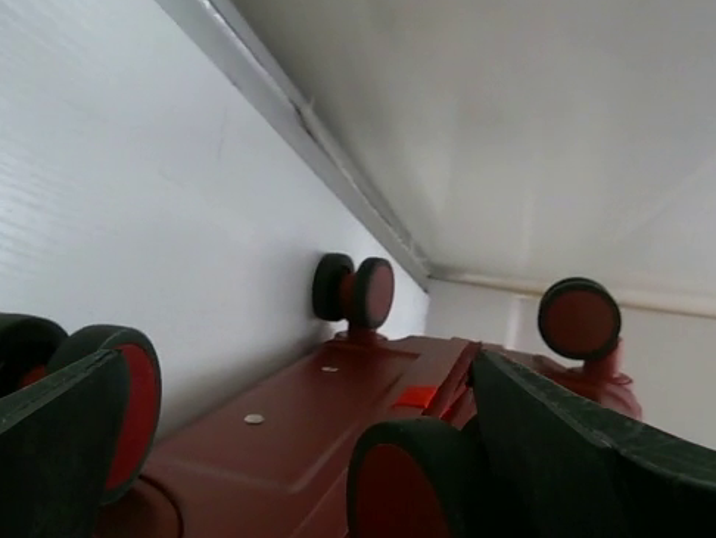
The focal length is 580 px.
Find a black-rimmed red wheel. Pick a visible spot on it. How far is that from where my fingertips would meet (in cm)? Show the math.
Where the fingertips would meet: pixel (299, 361), depth ≈ 14.9 cm
Black-rimmed red wheel: pixel (578, 313), depth ≈ 40.5 cm
Ahead = object depth − fingertip depth = 40.5 − 14.9 = 25.6 cm
Right of the fingertips ≈ 18.6 cm
Down from the fingertips ≈ -0.6 cm
Straight-line distance = √(ahead² + right² + down²) = √(25.6² + 18.6² + (-0.6)²) = 31.6 cm
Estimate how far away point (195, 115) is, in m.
0.27
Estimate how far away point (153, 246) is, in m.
0.25
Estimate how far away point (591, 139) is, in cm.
44.1
